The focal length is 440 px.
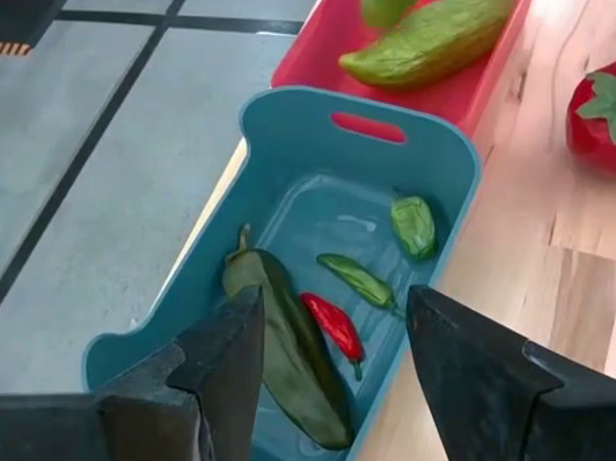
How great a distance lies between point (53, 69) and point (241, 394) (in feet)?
7.474

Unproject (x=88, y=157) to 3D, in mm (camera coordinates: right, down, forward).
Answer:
(-820, -273, 1607)

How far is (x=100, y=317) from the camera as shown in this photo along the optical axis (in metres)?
1.303

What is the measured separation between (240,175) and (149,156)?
4.479 feet

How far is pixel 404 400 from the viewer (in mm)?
243

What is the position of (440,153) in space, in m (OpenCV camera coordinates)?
(0.069, -0.041, 0.233)

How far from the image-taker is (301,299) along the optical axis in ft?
0.899

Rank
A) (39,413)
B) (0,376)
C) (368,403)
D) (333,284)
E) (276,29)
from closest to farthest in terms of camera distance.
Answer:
1. (39,413)
2. (368,403)
3. (333,284)
4. (0,376)
5. (276,29)

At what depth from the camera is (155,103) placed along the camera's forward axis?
5.333 feet

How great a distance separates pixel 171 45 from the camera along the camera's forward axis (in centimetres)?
174.8

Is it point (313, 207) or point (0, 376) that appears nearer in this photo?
point (313, 207)

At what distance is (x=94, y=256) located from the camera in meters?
1.406

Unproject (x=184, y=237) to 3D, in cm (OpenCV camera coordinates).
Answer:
(-38.1, 2.1, 134.0)

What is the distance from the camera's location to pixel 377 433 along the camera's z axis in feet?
0.786

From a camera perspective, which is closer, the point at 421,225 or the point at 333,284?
the point at 421,225

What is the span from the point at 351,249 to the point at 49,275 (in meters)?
1.452

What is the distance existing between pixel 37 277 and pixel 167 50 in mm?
993

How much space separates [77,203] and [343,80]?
1447 millimetres

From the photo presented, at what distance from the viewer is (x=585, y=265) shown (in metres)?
0.249

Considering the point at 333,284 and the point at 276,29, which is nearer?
the point at 333,284

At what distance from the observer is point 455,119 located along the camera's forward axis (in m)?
0.308

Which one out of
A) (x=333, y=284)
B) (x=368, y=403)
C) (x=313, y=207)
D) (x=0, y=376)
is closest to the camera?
(x=368, y=403)

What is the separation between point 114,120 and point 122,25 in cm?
55.9
